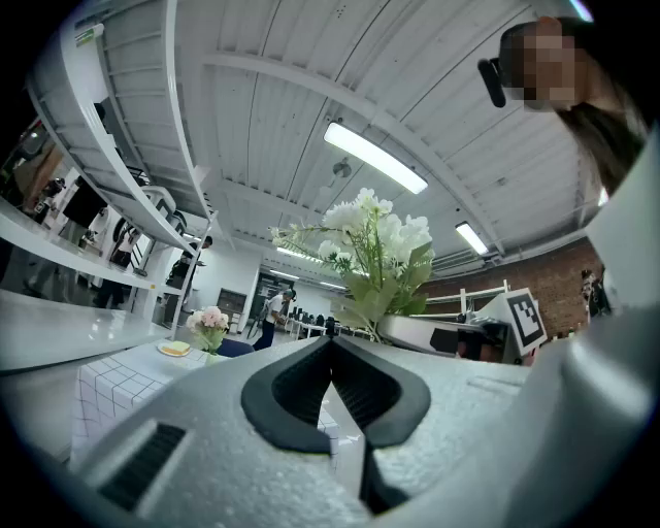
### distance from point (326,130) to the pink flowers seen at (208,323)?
roughly 1.60 meters

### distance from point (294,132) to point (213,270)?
roughly 4.71 meters

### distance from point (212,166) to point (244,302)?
roughly 3.99 meters

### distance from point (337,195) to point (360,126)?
roughly 1.14 meters

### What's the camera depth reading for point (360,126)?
roughly 1.32 meters

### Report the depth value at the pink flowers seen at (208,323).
roughly 0.47 meters

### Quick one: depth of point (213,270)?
roughly 4.31 meters

